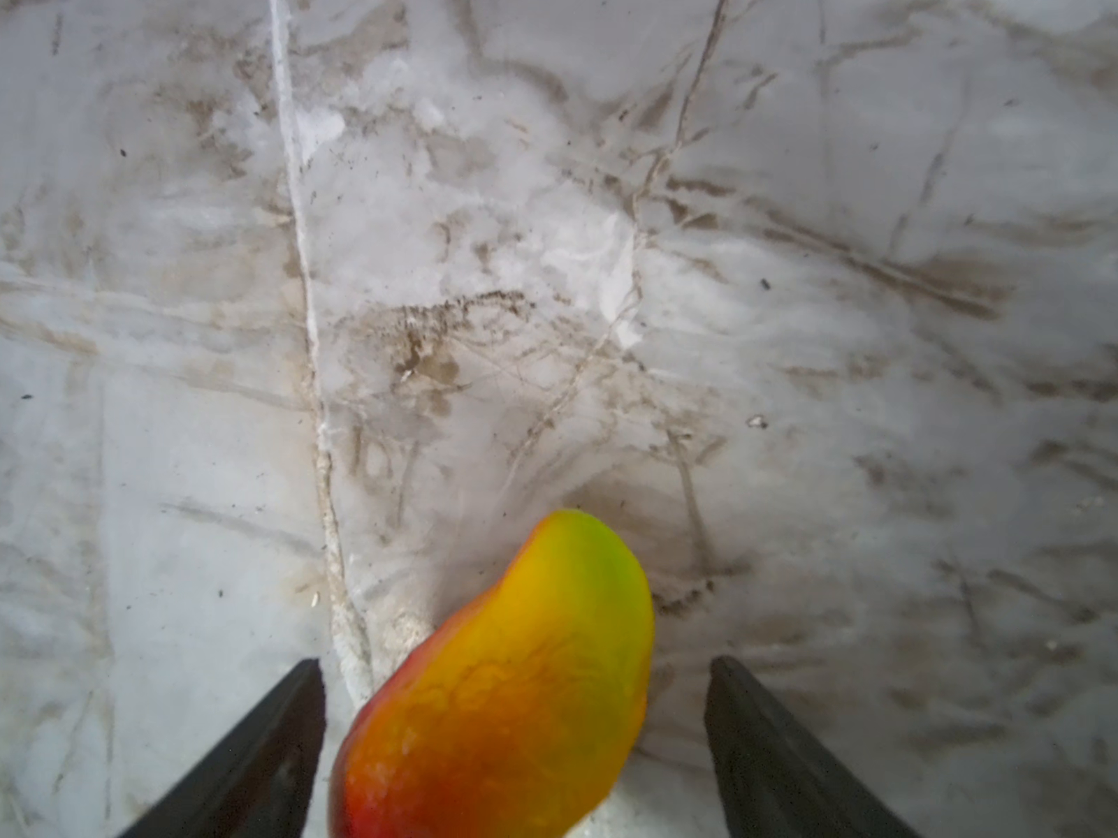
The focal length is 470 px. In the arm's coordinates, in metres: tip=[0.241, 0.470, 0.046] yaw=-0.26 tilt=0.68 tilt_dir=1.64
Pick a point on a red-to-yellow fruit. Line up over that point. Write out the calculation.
Red-to-yellow fruit: at (495, 697)
Where the gripper would land: (512, 683)
Error right in the picture ≈ 0.001 m
Error up in the picture ≈ 0.002 m
Picture right, in the arm's axes = (cos(yaw), sin(yaw)) = (cos(-0.26), sin(-0.26)) = (0.966, -0.257)
Picture up, in the arm's axes = (-sin(yaw), cos(yaw)) = (0.257, 0.966)
Move = error right * picture right + error up * picture up = 0.001 * (0.966, -0.257) + 0.002 * (0.257, 0.966) = (0.001, 0.002) m
Target = tip + move = (0.241, 0.470) + (0.001, 0.002) = (0.242, 0.472) m
Distance to move = sqrt(0.001^2 + 0.002^2) = 0.002 m
Already lined up (within 0.02 m)? 0.002 < 0.02, so yes
